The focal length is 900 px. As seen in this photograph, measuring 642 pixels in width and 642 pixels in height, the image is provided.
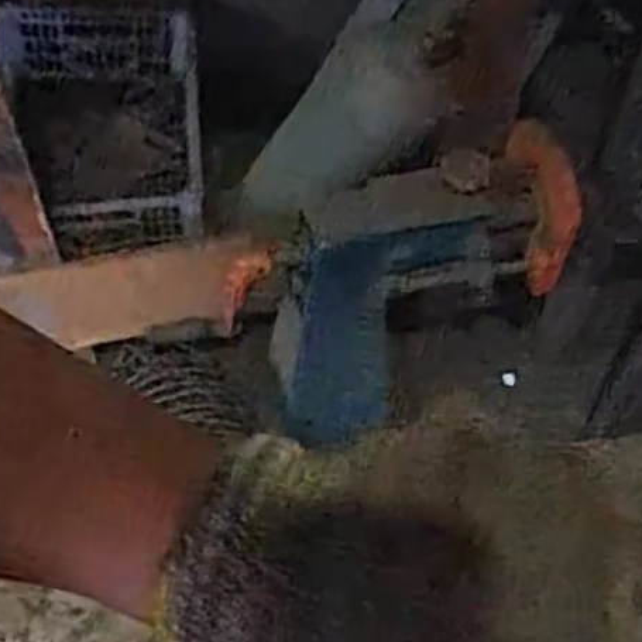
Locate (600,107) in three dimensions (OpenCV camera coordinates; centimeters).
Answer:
(39.1, -29.7, 127.6)

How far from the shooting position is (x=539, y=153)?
115.0cm

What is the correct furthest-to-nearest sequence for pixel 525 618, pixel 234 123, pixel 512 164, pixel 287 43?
1. pixel 234 123
2. pixel 287 43
3. pixel 512 164
4. pixel 525 618

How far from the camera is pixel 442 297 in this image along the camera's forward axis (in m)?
1.221

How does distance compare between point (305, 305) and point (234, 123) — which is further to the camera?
point (234, 123)

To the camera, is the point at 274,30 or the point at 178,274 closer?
the point at 178,274

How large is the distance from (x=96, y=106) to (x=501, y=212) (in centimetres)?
84.6

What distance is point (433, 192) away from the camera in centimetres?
114.3

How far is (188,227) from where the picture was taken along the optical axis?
137.4 cm

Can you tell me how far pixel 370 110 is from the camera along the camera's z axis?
4.298 ft

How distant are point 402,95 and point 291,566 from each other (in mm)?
1127

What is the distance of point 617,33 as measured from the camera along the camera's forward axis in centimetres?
117.3

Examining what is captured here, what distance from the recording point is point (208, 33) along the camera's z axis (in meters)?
1.534

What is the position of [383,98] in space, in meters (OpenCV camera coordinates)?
(0.088, -0.312, 1.296)

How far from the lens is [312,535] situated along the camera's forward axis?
0.776 ft

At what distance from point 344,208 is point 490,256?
0.199 m

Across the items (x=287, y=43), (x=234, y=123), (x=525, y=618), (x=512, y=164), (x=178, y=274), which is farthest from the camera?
(x=234, y=123)

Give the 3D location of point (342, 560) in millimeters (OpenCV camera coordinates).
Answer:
(5, 62, 231)

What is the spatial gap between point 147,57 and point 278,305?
0.582 metres

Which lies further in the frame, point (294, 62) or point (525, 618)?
point (294, 62)

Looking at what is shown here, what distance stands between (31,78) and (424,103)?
0.745 meters

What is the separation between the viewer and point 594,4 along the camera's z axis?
1142 mm

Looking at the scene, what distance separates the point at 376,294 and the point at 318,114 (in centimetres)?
28.9
